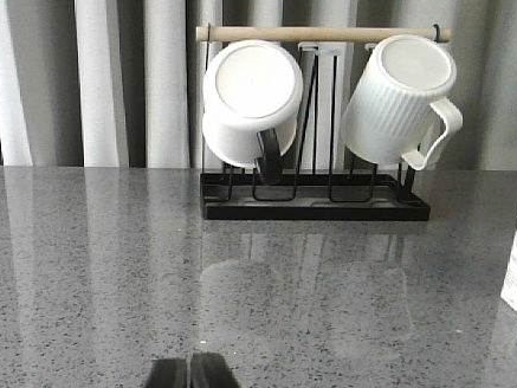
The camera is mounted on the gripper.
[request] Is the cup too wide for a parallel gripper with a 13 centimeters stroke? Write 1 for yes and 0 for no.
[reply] 0
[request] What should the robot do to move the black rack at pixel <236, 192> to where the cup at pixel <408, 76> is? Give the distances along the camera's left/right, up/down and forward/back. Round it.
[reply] 14 centimeters right, 8 centimeters up and 15 centimeters back.
